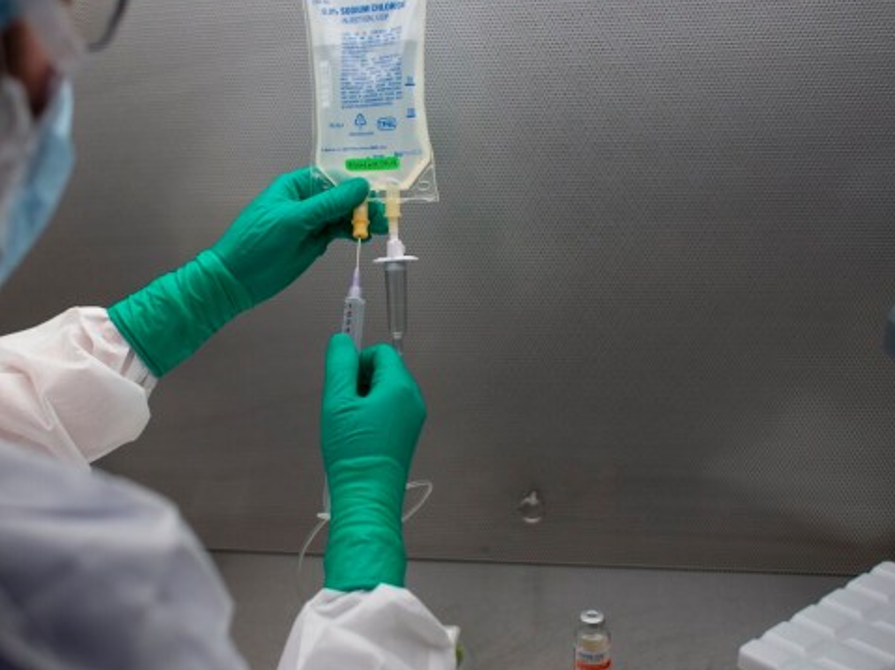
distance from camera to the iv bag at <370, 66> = 110.6 cm
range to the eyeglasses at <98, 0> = 82.9 cm
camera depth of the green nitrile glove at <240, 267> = 113.3 cm
